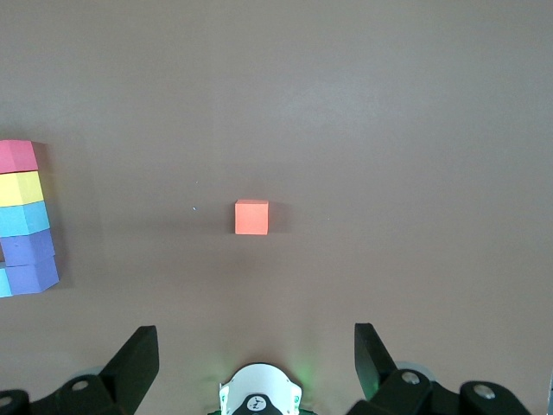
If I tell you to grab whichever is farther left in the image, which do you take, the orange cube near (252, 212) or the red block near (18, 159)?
the red block
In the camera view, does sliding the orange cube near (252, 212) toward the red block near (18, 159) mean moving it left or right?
left
